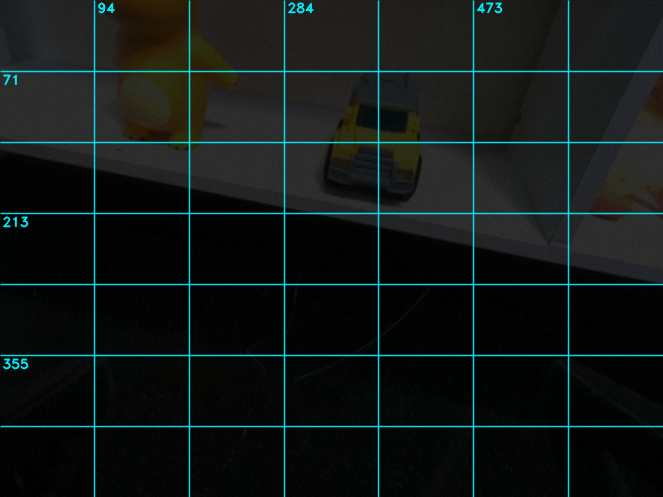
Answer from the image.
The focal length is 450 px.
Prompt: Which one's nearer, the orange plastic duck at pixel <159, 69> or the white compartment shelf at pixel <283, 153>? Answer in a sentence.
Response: When the orange plastic duck at pixel <159, 69> and the white compartment shelf at pixel <283, 153> are compared by distance to the camera, the closer is the orange plastic duck.

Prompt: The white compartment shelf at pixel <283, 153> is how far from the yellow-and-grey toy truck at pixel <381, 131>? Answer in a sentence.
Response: distance from the yellow-and-grey toy truck at pixel <381, 131> to the white compartment shelf at pixel <283, 153> is roughly 9 centimetres

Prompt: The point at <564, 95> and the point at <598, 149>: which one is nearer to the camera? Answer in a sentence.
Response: Of the point at <564, 95> and the point at <598, 149>, the lower depth value goes to the point at <598, 149>.

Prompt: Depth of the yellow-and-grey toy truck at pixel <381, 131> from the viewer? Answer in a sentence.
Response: The photo places the yellow-and-grey toy truck at pixel <381, 131> at a depth of 29 centimetres.

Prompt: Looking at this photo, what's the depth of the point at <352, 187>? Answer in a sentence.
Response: Along the camera's viewing axis, the point at <352, 187> is 30 centimetres out.

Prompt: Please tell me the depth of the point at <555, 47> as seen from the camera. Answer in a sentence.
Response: The distance between the lens and the point at <555, 47> is 37 centimetres.

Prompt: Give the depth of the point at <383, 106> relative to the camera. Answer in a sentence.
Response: The camera sees the point at <383, 106> at a depth of 30 centimetres.

